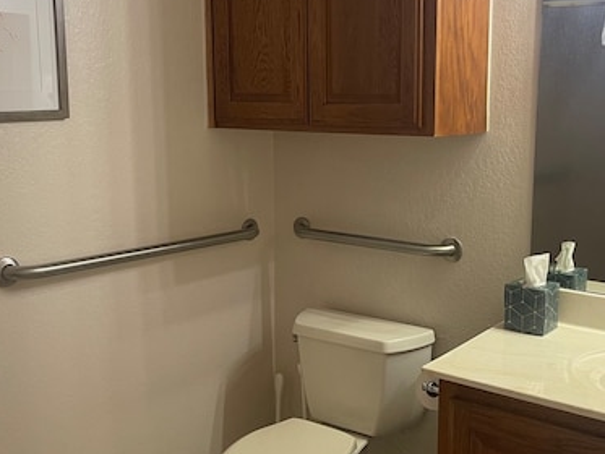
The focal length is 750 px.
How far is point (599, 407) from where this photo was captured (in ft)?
4.87

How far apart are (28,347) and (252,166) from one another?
96 cm

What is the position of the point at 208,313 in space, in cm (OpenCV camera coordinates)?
(-31, 29, 255)

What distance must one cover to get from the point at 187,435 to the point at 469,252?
1124 millimetres

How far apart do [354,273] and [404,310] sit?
22 cm

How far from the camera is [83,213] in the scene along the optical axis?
2.15 meters

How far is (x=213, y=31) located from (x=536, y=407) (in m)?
1.52

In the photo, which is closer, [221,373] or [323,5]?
[323,5]

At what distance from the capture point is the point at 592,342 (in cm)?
188

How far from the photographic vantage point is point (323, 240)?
2.58 meters

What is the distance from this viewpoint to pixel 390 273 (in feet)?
7.97

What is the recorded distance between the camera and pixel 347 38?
2.06 meters

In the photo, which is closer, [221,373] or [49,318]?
[49,318]

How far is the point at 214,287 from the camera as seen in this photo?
256 centimetres

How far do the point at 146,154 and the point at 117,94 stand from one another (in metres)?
0.20

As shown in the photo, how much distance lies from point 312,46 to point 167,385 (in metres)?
1.17

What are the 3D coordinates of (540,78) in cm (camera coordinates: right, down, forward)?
(66, -41, 202)

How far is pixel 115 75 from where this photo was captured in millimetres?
2181

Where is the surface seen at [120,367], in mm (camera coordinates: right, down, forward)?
(-546, 423, 2304)

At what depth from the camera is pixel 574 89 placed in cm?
197
